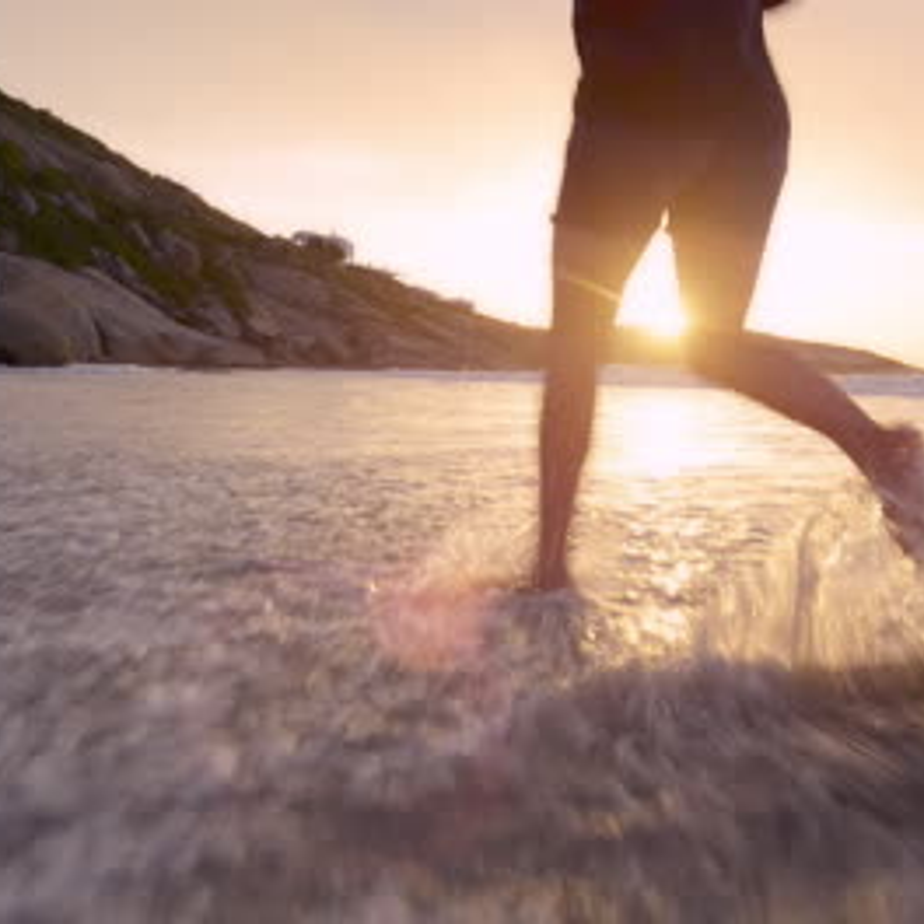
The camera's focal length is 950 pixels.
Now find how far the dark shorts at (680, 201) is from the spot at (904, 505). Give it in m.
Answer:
0.65
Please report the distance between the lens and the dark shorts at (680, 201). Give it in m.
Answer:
1.68
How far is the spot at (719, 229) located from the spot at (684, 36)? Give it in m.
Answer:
0.32
